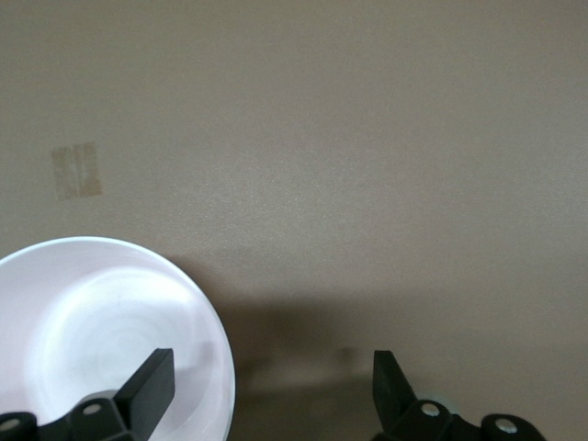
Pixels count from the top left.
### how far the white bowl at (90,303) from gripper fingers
9.8cm

